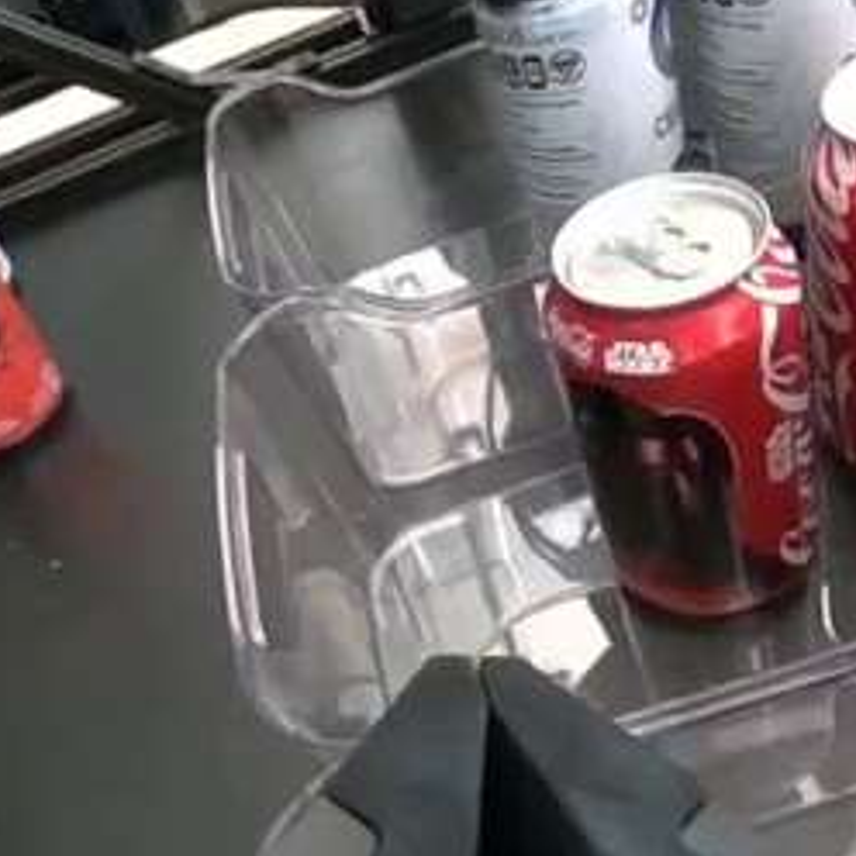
<question>Sweeping sideways from the photo's centre, which direction gets you to the red can near [678, 281] before you hit the edge, left or right?
A: left B: right</question>
<answer>B: right</answer>
<question>Should the camera swing right or left to carry the red can near [678, 281] away from the centre of the view?
A: right B: left</question>
<answer>B: left</answer>
